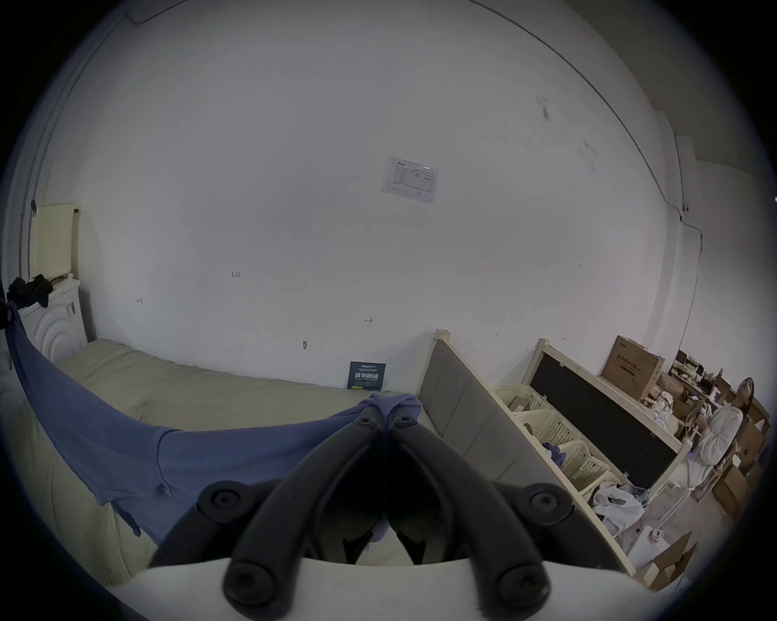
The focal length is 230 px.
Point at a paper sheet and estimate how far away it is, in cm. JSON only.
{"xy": [410, 179], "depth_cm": 86.3}
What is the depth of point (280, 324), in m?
0.941
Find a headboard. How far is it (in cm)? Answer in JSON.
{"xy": [467, 415], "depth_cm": 67.9}
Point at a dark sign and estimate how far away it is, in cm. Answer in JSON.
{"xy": [366, 376], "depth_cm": 110.4}
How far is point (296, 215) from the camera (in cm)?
81.7
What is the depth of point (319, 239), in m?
0.870
